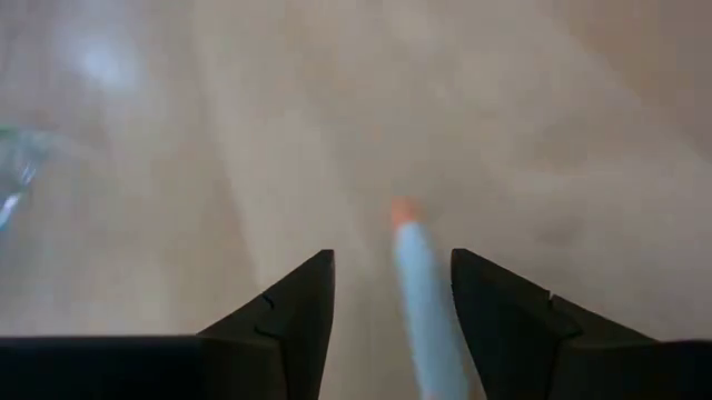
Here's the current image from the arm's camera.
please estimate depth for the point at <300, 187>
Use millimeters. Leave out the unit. 140
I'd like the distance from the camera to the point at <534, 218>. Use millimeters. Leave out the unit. 101
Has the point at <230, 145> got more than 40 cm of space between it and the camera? No
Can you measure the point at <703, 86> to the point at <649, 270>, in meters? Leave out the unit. 0.053
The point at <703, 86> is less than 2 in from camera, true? No
